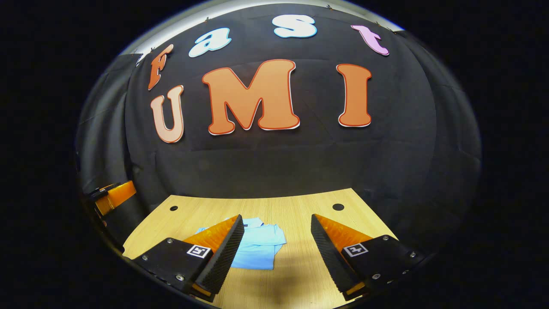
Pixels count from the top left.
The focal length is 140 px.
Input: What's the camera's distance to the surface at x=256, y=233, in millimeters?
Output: Estimated at 393 millimeters.
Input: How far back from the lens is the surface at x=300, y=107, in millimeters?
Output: About 450 millimeters from the camera.
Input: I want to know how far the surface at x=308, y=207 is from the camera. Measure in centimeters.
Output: 54 centimeters.
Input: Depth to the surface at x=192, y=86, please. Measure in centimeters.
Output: Depth: 41 centimeters.
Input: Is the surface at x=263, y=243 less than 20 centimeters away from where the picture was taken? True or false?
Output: False.
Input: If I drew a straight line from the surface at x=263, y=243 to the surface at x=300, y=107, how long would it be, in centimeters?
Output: It's about 54 centimeters.
